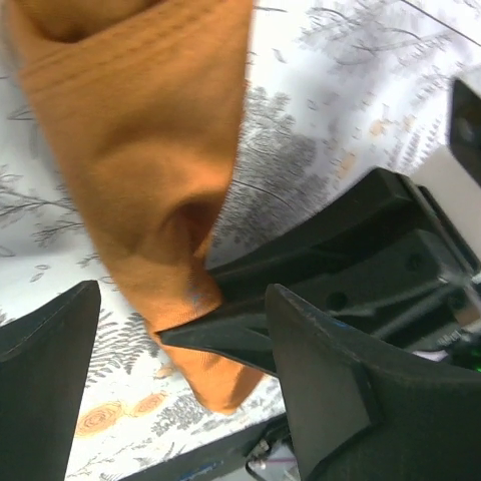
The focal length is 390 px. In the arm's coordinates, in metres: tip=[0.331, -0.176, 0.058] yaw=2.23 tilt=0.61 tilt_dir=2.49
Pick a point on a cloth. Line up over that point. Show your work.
Cloth: at (133, 84)
Where the gripper would land: (176, 286)
Gap right in the picture ≈ -0.009 m
Gap up in the picture ≈ 0.078 m
Picture right, in the arm's axes = (cos(yaw), sin(yaw)) = (cos(2.23), sin(2.23)) = (-0.612, 0.790)
Picture up, in the arm's axes = (-sin(yaw), cos(yaw)) = (-0.790, -0.612)
Move = gap right × picture right + gap up × picture up = -0.009 × (-0.612, 0.790) + 0.078 × (-0.790, -0.612) = (-0.056, -0.055) m
Goal = tip + move = (0.331, -0.176) + (-0.056, -0.055) = (0.275, -0.231) m
Length of the move = √((-0.056)² + (-0.055)²) = 0.078 m
Lined up to begin with (within 0.02 m)? 0.078 ≥ 0.02, so no
